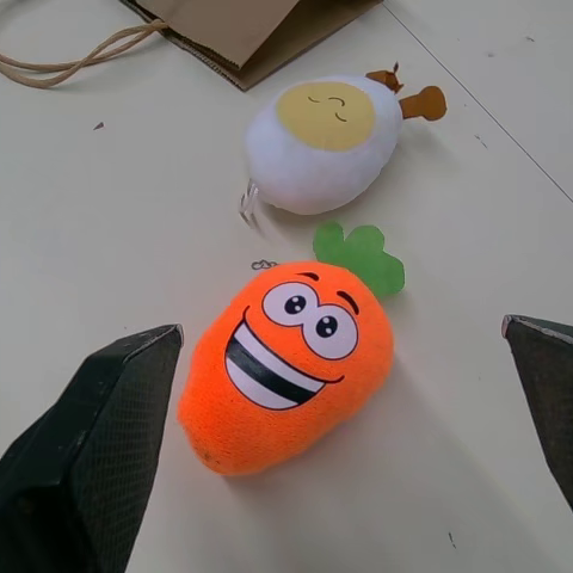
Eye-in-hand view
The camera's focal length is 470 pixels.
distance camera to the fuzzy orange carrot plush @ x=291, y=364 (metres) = 0.152
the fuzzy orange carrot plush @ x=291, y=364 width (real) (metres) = 0.059
